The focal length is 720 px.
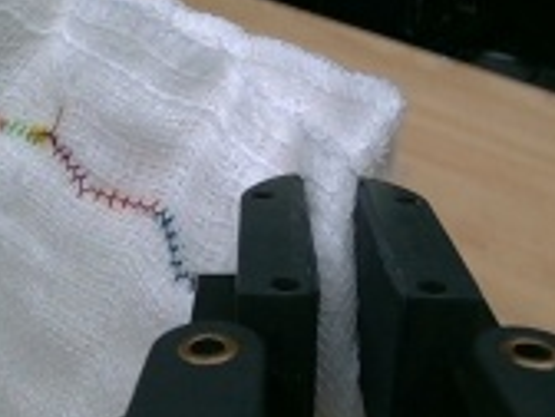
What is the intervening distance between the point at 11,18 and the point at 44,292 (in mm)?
55

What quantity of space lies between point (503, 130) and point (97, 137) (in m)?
0.350

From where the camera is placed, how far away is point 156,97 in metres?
0.131

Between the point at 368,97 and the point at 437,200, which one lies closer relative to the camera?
the point at 368,97

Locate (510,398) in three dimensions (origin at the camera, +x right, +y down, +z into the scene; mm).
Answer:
(20, 16, 62)

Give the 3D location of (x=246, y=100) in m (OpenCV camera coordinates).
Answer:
(-0.006, -0.019, 0.126)

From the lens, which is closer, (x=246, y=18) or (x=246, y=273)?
(x=246, y=273)

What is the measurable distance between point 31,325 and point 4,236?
22 millimetres

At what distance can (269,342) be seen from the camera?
0.248 feet

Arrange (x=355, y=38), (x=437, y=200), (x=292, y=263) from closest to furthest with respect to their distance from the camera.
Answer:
(x=292, y=263) < (x=437, y=200) < (x=355, y=38)

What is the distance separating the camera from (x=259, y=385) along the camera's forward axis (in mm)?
64

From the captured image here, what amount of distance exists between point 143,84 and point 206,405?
0.084 metres

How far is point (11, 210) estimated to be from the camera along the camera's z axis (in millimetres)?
139

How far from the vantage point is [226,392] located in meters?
0.062

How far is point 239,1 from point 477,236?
0.324 metres

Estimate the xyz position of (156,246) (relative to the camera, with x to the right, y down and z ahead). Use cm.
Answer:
(-2.0, 0.6, 11.9)

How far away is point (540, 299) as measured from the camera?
323 millimetres

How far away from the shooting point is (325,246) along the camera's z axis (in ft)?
0.330

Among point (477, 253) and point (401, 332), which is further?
point (477, 253)

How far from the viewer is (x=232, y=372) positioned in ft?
0.215

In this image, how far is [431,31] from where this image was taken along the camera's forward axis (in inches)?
71.58

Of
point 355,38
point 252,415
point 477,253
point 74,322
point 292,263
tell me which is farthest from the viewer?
point 355,38

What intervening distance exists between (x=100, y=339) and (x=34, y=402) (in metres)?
0.019
